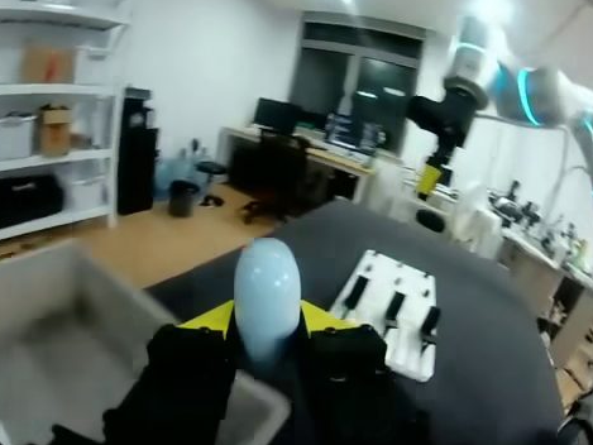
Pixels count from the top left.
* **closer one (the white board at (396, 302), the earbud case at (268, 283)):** earbud case
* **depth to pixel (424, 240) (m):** 0.74
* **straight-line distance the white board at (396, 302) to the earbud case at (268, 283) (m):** 0.30
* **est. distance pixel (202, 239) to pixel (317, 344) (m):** 1.87
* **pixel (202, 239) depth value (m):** 1.83
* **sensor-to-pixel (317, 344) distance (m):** 0.09
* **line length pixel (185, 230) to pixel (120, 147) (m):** 0.80
